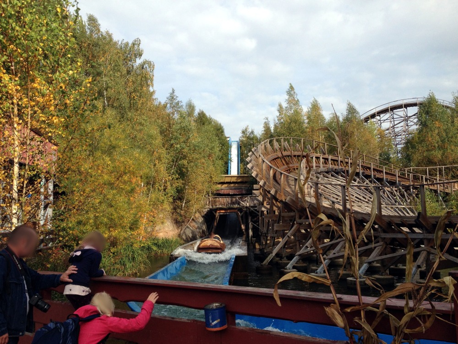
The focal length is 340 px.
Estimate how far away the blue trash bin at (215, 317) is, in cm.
223.4
